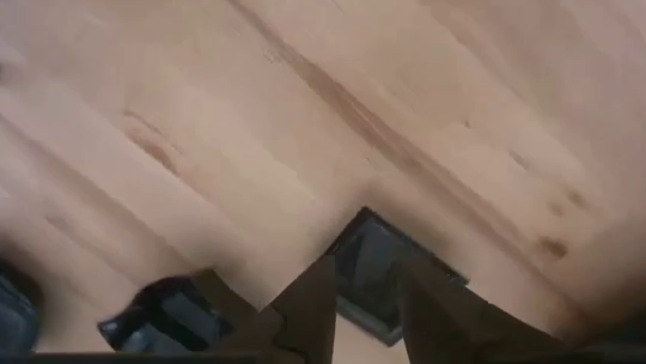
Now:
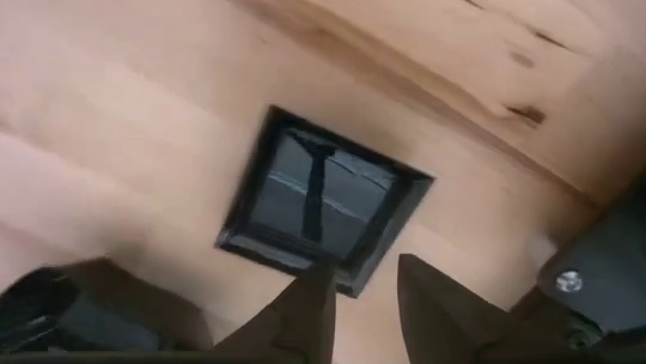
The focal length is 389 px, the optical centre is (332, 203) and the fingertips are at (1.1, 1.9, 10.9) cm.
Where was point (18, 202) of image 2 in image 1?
[166, 220]
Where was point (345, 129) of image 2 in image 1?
[412, 230]
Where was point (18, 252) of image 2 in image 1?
[158, 255]
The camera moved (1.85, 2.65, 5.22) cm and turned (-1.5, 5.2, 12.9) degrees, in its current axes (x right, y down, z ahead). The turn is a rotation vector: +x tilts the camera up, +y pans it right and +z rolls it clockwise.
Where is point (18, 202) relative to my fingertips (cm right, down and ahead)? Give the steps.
In image 1: (166, 220)
Lens distortion: small
With the camera's turn undone = (166, 220) rotated by (1.5, -5.2, -12.9) degrees = (130, 253)
Parallax in x = 130 - 18 = 112 px
Pixels from centre = 130 - 332 = -202 px
Depth = (focal length * move right - pixels from centre * move ahead) / parallax = (389 * 1.85 - (-202) * 5.22) / 112 = (719.65 - (-1054.44)) / 112 = 1774.09 / 112 = 15.8 cm
Right of the camera: about -13.0 cm
Down from the camera: about 0.0 cm
From the fingertips = (right, down, depth) - fingertips = (-13.0, 0.0, 15.8) - (1.1, 1.9, 10.9) = (-14.1, -1.9, 4.9) cm
Between the fingers? no
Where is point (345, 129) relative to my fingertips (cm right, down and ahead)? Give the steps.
In image 1: (412, 230)
Lens distortion: small
With the camera's turn undone = (412, 230) rotated by (1.5, -5.2, -12.9) degrees = (379, 205)
Parallax in y = 205 - 129 = 76 px
Pixels from centre = 205 - 203 = 2 px
Depth = (focal length * move down - pixels from centre * move ahead) / parallax = (389 * 2.65 - 2 * 5.22) / 76 = (1030.85 - 10.44) / 76 = 1020.41 / 76 = 13.4 cm
Right of the camera = (x - centre x) * depth / focal length = (345 - 332) * 13.4 / 389 = 0.4 cm
Down from the camera = (y - centre y) * depth / focal length = (129 - 203) * 13.4 / 389 = -2.5 cm
From the fingertips = (right, down, depth) - fingertips = (0.4, -2.5, 13.4) - (1.1, 1.9, 10.9) = (-0.7, -4.4, 2.5) cm
Between the fingers? no
